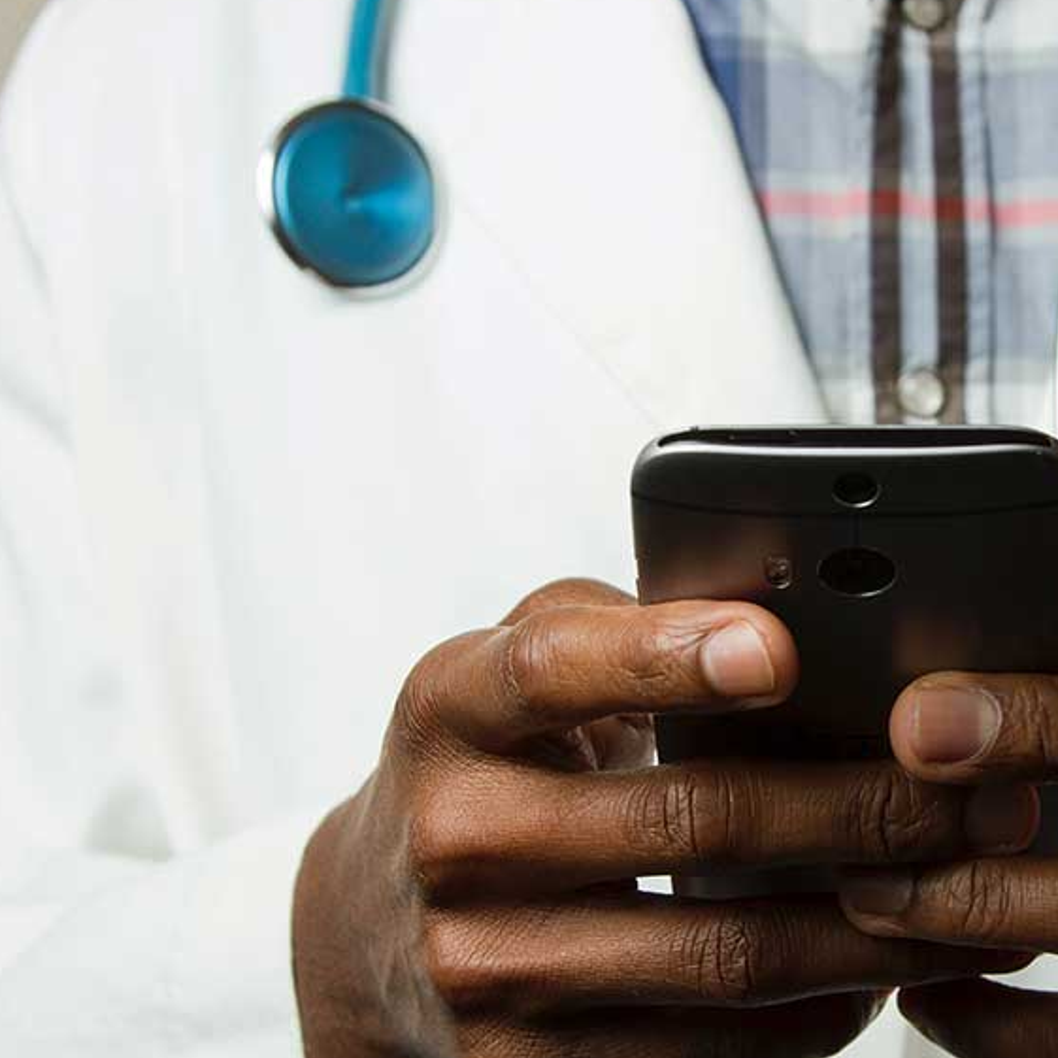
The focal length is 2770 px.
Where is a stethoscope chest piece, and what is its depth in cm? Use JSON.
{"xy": [349, 195], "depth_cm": 63.9}
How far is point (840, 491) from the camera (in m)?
0.435
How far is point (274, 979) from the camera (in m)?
0.545
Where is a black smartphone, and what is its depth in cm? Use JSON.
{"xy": [862, 578], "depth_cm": 44.4}
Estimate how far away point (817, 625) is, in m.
0.444
